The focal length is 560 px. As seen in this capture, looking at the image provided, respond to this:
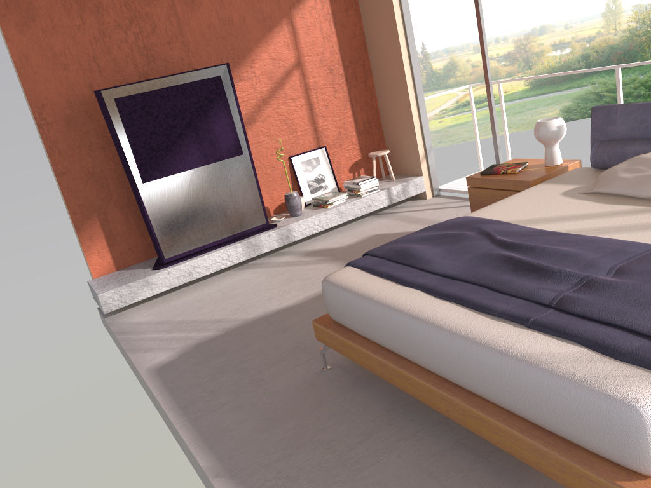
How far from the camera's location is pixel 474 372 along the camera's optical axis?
2.08 meters

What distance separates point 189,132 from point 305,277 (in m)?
1.66

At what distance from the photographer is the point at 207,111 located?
5.07 meters

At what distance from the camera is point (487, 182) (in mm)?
4271

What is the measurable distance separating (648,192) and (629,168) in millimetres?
263

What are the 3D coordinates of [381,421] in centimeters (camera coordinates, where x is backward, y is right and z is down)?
(-265, 26, 84)

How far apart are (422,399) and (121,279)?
3411mm

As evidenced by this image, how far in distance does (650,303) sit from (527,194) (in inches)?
69.5

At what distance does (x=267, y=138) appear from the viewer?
19.2 feet

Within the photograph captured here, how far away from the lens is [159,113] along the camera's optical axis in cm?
486

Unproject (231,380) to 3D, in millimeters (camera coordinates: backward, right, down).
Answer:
(-3354, -562, 811)

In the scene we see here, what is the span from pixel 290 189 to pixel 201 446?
330 cm

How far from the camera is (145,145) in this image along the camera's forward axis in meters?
4.83

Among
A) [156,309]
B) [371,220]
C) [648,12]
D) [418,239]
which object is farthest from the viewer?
[648,12]

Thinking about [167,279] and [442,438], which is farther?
[167,279]

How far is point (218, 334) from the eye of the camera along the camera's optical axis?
403 cm

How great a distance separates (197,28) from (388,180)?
2.57 metres

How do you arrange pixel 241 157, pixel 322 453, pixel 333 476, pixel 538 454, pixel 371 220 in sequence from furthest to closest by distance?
1. pixel 371 220
2. pixel 241 157
3. pixel 322 453
4. pixel 333 476
5. pixel 538 454

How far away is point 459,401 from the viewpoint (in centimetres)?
216

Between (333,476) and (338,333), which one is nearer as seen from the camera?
(333,476)

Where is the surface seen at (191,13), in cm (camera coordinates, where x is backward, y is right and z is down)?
(-528, -125, -216)

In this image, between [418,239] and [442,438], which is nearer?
[442,438]

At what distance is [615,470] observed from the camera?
5.47 ft
